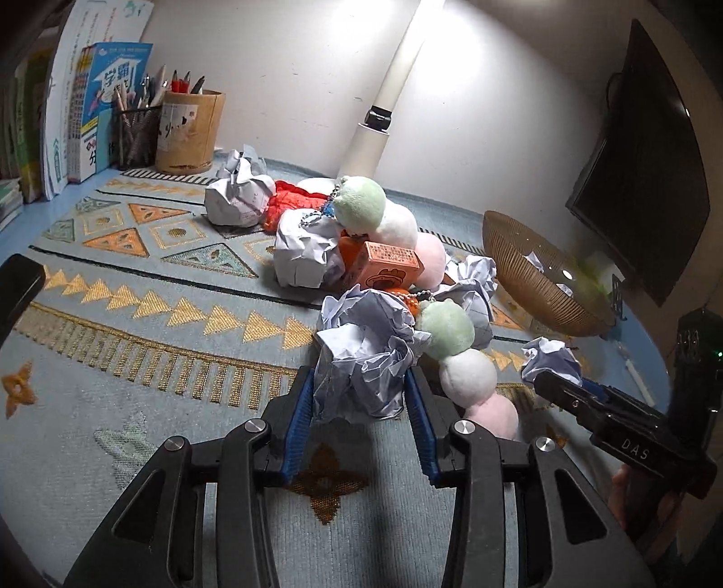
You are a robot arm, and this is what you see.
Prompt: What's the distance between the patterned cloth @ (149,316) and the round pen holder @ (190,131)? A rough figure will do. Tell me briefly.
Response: Around 11 inches, point to point.

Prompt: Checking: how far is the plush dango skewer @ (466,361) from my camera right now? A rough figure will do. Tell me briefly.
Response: Roughly 6 inches from the viewpoint.

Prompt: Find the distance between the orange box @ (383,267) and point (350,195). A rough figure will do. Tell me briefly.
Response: Around 2 inches, point to point.

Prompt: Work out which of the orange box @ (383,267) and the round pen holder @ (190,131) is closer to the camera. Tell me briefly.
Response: The orange box, I think.

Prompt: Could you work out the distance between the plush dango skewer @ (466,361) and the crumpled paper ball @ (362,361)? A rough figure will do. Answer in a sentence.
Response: My estimate is 3 inches.

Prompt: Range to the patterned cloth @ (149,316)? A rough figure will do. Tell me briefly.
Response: Close to 6 inches.

